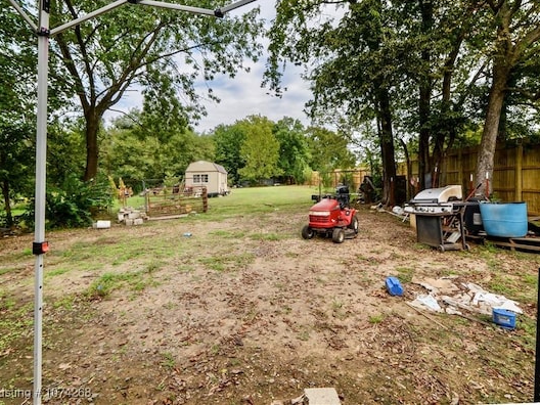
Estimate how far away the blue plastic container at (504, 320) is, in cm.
248.4
